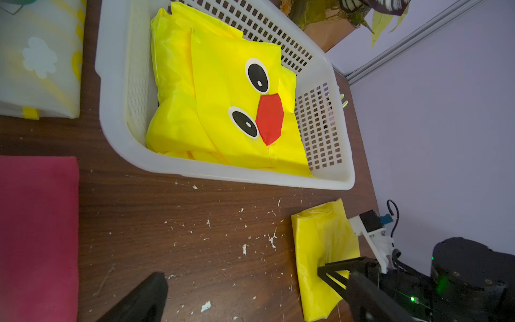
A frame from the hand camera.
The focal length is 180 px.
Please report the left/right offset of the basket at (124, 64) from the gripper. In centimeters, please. For the basket at (124, 64): 9.9 centimeters left.
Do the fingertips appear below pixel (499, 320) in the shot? No.
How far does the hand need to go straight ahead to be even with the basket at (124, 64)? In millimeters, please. Looks like 91 millimeters.
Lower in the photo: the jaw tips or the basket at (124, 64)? In the photo, the jaw tips appear lower than the basket at (124, 64).
